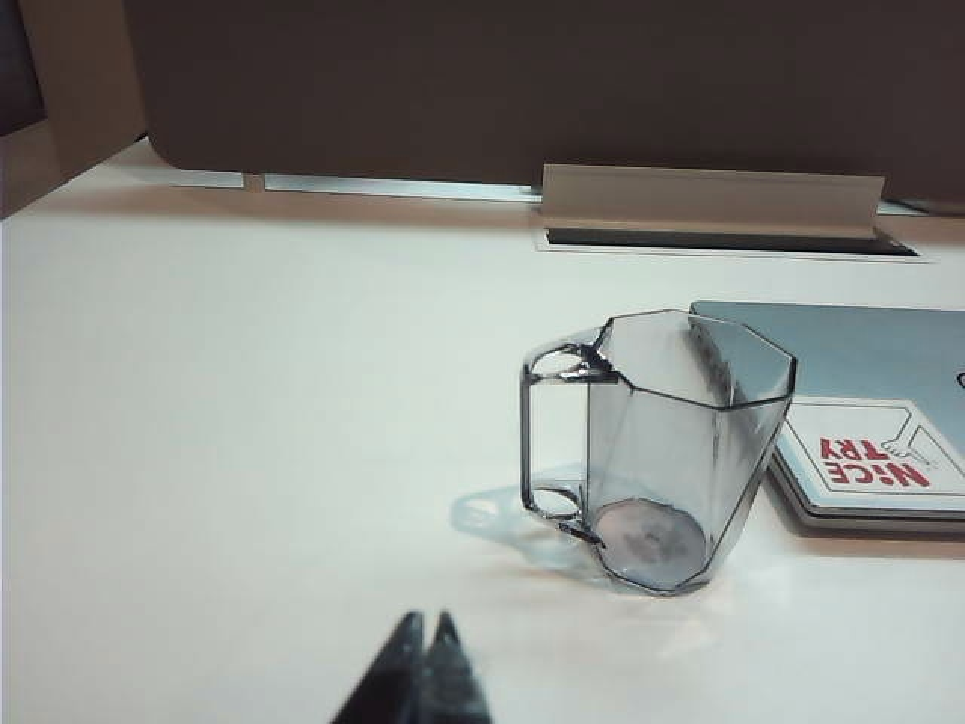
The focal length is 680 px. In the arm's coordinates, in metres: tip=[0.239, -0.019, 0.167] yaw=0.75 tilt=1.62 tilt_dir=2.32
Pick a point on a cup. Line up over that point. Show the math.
Cup: at (671, 444)
Spot straight below the gripper: below the image
Offset right in the image ≈ 0.075 m
Offset up in the image ≈ 0.148 m
Image right, in the arm's axes = (cos(yaw), sin(yaw)) = (cos(0.75), sin(0.75)) = (0.732, 0.682)
Image up, in the arm's axes = (-sin(yaw), cos(yaw)) = (-0.682, 0.732)
Move = offset right · image right + offset up · image up = 0.075 · (0.732, 0.682) + 0.148 · (-0.682, 0.732) = (-0.046, 0.159) m
New position = tip + move = (0.239, -0.019) + (-0.046, 0.159) = (0.193, 0.140) m
Distance to move = √((-0.046)² + 0.159²) = 0.166 m
Lined up already (within 0.02 m)? 0.166 ≥ 0.02, so no
